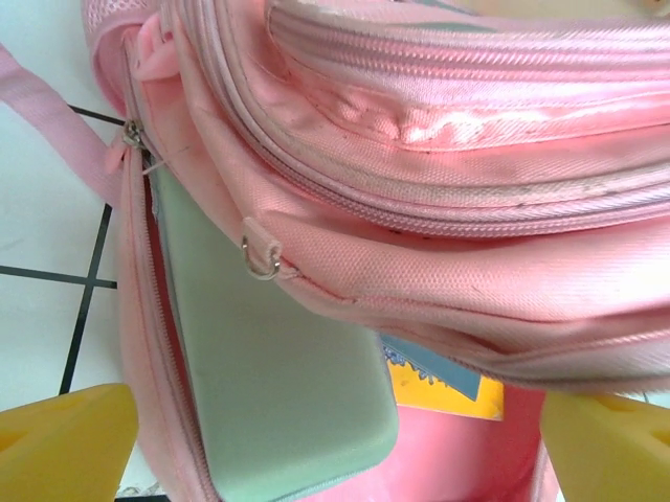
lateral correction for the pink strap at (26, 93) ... left
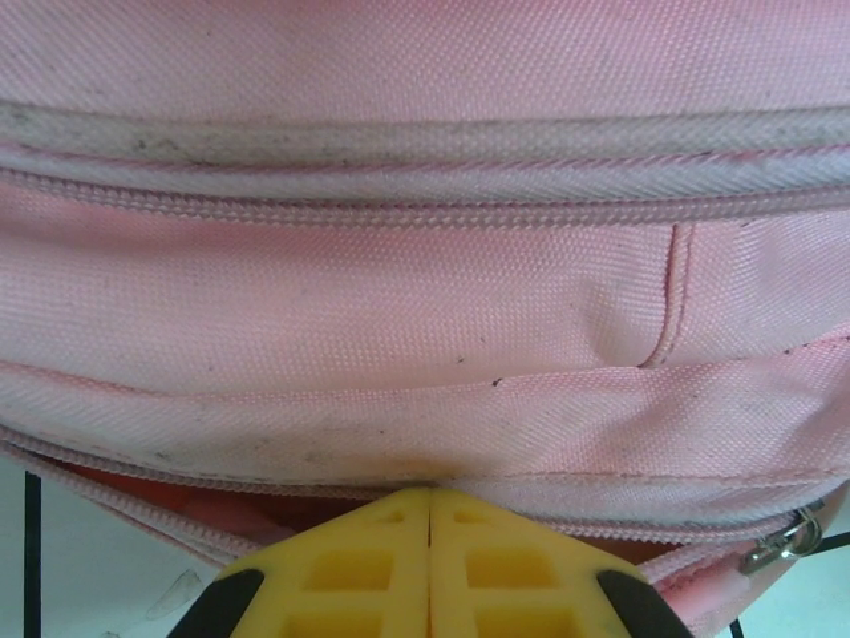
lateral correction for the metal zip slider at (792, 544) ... right
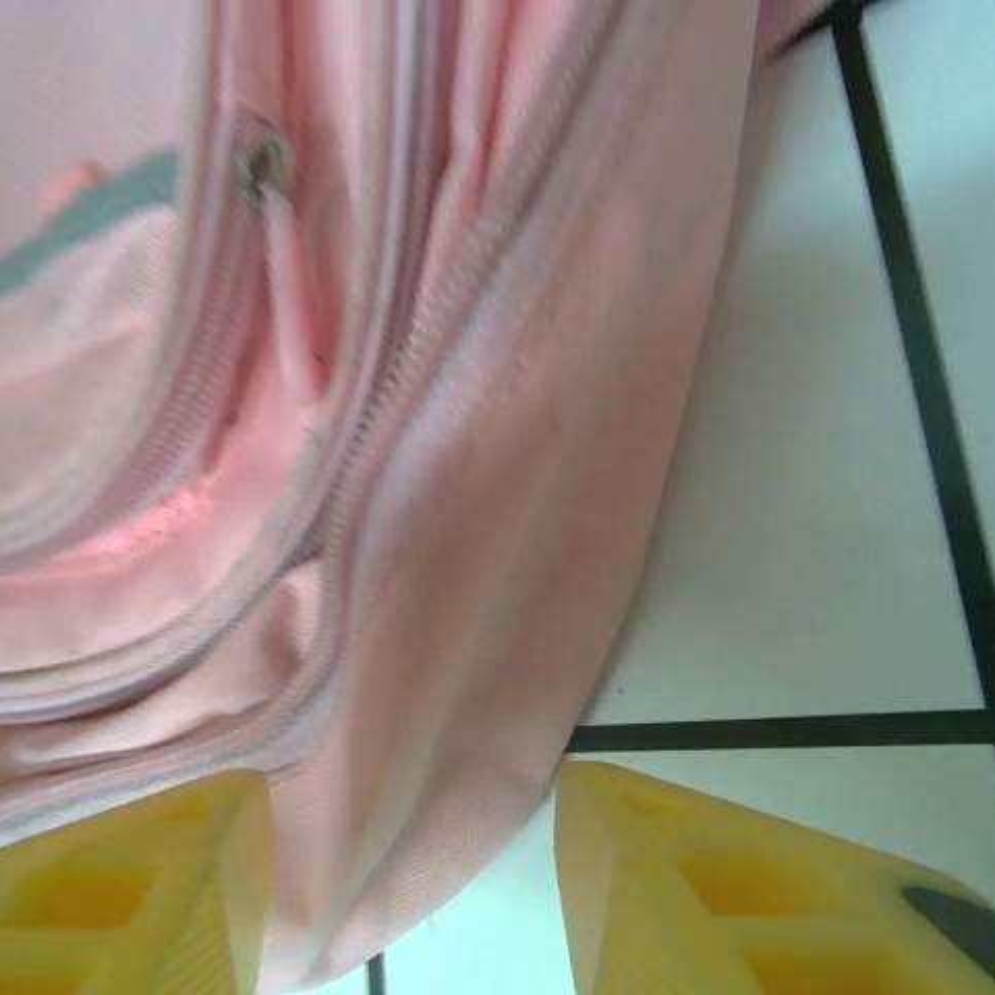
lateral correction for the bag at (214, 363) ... left
